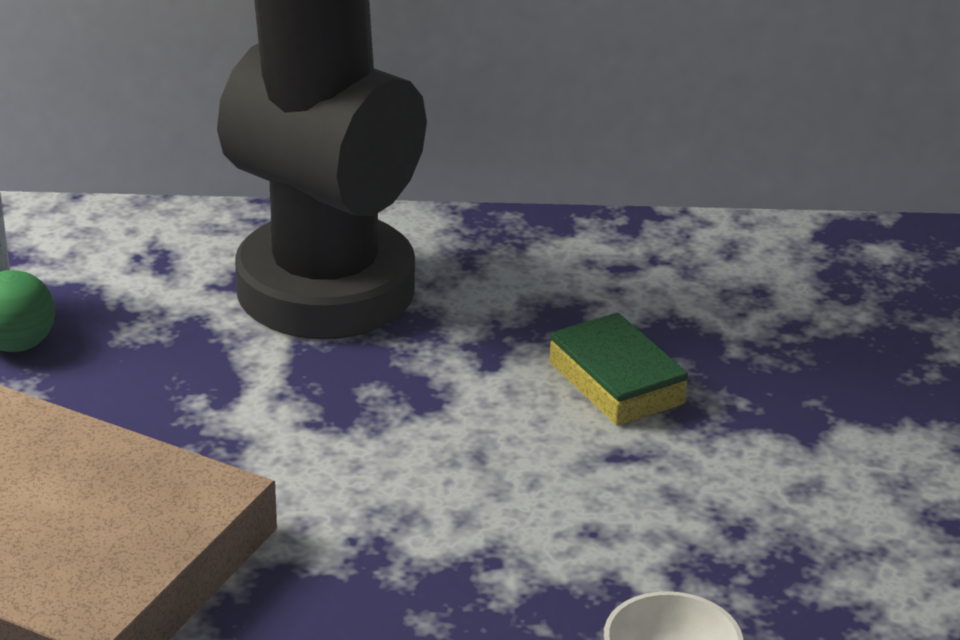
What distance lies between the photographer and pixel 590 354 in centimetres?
140.1

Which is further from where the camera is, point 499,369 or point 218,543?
point 499,369

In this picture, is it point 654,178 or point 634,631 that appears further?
point 654,178

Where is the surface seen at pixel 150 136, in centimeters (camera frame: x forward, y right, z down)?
(159.7, -25.5, -14.3)

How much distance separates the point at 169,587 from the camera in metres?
1.172

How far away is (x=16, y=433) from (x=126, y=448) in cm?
7.2

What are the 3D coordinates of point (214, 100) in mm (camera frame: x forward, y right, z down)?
(1580, -204, -168)

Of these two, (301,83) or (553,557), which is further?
(301,83)

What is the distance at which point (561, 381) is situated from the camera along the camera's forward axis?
1.420m

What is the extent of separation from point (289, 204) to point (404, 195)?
206 mm

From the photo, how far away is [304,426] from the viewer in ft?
4.494

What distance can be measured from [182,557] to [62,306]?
35.3cm

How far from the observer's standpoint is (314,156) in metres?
1.381

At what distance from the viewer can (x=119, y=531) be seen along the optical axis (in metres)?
1.211

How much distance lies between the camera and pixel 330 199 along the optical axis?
4.598 feet

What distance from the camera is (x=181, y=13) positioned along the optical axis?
1.541 meters

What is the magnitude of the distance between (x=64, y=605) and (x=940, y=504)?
55.2cm

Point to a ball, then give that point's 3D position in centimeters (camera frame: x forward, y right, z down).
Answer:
(24,311), at (140.2, -31.0, -0.6)
